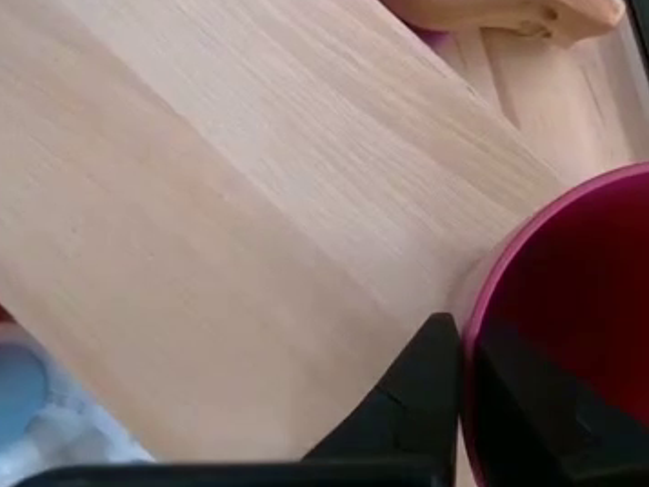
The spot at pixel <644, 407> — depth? 0.138 m
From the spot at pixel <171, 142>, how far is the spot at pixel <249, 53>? 0.048 m
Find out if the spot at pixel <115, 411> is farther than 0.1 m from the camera Yes
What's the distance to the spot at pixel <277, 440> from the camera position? 0.241 m
